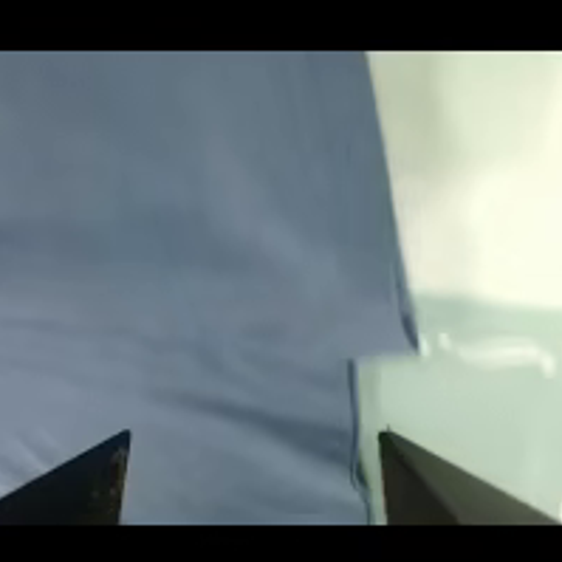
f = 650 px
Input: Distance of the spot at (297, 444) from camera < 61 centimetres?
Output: Yes
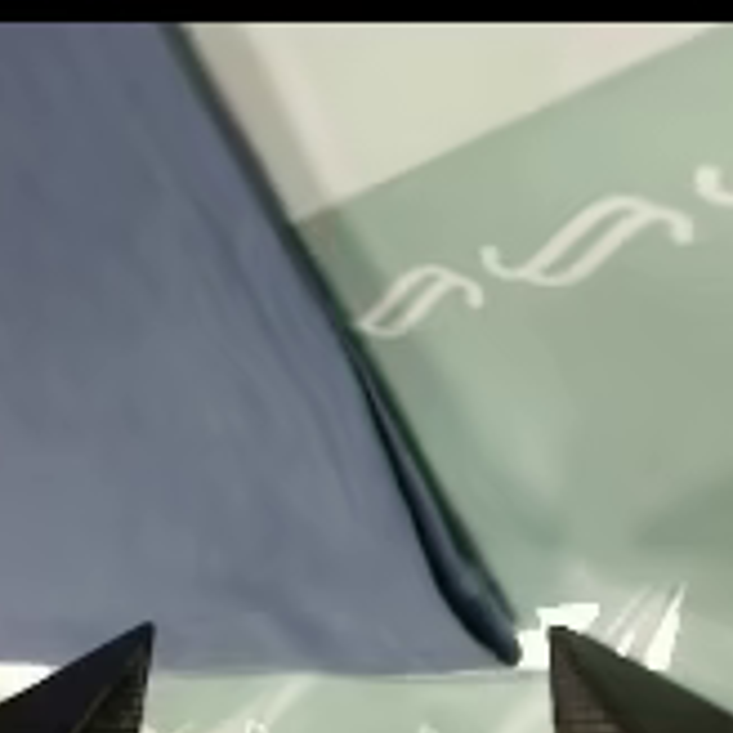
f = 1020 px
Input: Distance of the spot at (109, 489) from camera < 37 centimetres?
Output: Yes
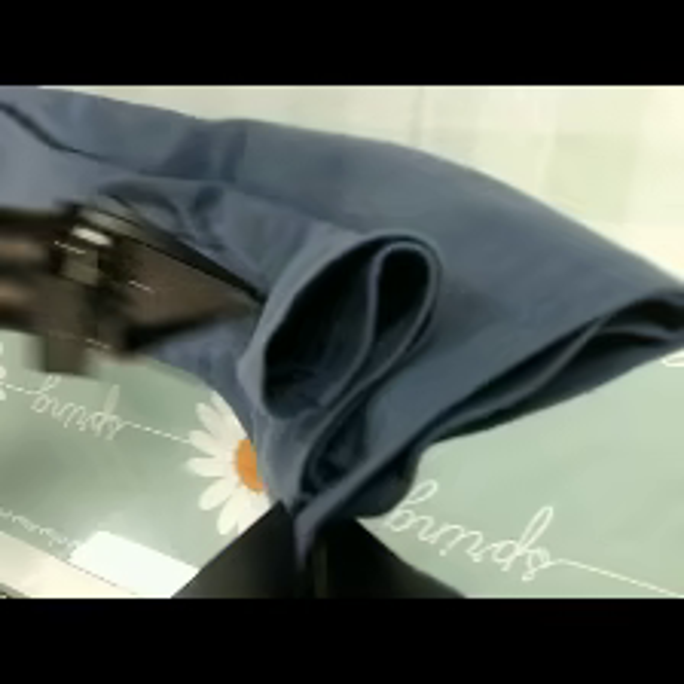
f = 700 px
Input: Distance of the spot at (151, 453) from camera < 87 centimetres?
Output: Yes
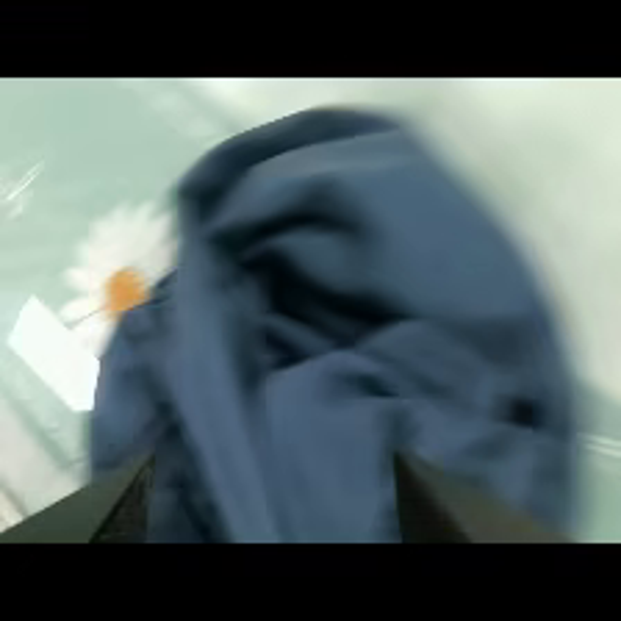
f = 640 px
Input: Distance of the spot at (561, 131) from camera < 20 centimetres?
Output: No
